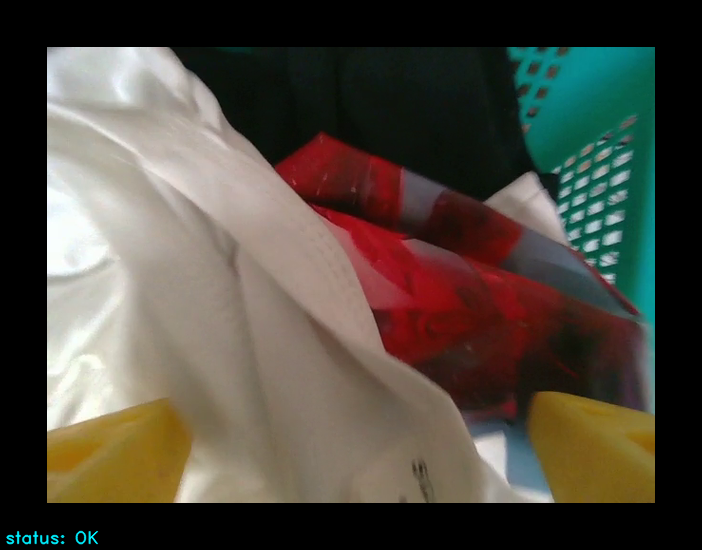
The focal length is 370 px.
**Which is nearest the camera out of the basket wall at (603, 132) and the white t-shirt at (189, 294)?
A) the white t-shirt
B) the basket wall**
A) the white t-shirt

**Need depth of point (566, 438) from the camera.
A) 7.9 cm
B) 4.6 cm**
A) 7.9 cm

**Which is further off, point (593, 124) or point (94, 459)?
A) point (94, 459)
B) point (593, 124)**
B) point (593, 124)

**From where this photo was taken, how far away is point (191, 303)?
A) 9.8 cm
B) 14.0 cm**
A) 9.8 cm

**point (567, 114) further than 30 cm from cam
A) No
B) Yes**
A) No

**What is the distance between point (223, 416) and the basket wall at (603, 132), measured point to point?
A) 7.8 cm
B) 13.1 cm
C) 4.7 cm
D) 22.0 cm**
D) 22.0 cm

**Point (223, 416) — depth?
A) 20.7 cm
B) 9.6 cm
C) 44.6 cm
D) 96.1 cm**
B) 9.6 cm

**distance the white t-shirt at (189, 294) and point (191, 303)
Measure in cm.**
0.2 cm

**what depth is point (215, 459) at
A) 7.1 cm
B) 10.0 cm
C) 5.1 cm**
B) 10.0 cm

